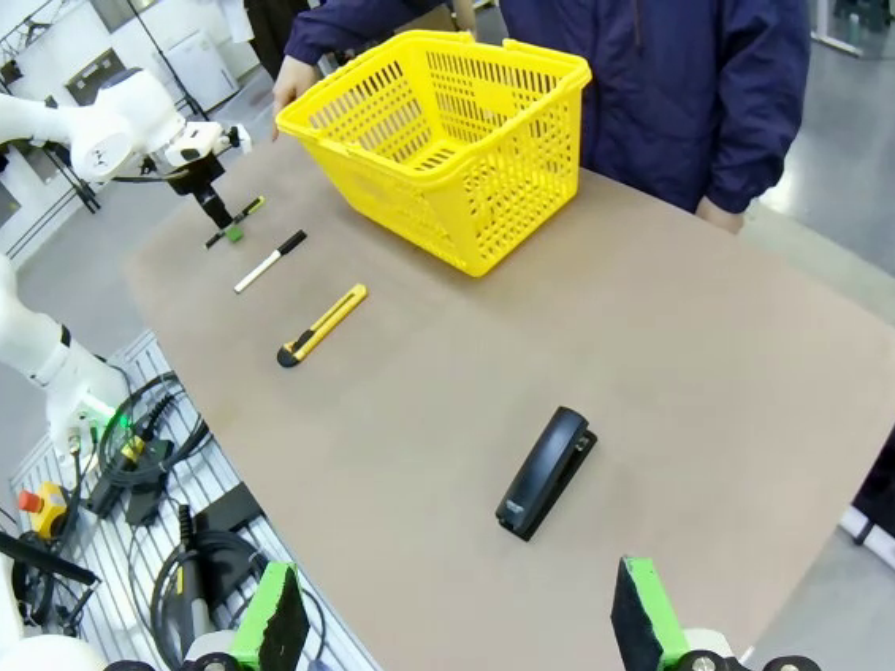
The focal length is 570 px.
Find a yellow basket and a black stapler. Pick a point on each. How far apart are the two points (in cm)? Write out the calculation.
Yellow basket: at (444, 133), depth ≈ 83.5 cm
Black stapler: at (564, 443), depth ≈ 48.1 cm
Difference in the image plane ≈ 46.2 cm
Depth difference = 83.5 − 48.1 = 35.4 cm
Straight-line distance = √(difference in the image plane² + depth difference²) = √(46.2² + 35.4²) = 58.2 cm
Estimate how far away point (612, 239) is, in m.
0.653
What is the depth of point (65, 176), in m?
3.555
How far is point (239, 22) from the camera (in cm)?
197.0
